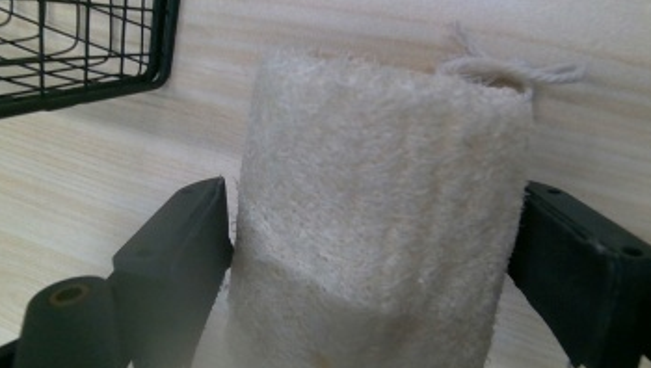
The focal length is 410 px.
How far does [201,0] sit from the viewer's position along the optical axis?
12.2 cm

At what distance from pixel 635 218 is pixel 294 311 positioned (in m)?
0.103

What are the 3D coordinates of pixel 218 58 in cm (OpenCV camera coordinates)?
(-3.4, -4.0, 12.7)

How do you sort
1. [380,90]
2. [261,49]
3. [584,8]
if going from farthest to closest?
[261,49] → [584,8] → [380,90]

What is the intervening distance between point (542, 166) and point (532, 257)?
0.042 m

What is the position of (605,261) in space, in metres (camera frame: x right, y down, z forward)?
(0.046, 0.013, 0.065)

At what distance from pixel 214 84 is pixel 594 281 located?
114mm

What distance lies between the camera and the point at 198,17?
124 mm

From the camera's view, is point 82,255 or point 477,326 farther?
point 82,255

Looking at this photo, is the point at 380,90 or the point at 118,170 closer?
the point at 380,90

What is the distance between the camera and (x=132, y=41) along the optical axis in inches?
5.17

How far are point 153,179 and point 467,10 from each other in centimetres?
11.8

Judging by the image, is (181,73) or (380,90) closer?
(380,90)

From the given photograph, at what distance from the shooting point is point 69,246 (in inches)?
6.68

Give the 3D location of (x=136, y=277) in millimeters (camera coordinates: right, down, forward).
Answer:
(-30, 15, 65)

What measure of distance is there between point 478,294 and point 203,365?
139 mm

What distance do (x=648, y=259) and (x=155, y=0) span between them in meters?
0.137

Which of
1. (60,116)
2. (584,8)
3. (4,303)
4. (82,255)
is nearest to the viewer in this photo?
(584,8)

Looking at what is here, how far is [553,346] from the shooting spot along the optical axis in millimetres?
133

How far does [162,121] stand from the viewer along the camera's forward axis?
139 mm

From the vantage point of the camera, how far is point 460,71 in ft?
0.364

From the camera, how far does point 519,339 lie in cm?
13.5

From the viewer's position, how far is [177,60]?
130mm
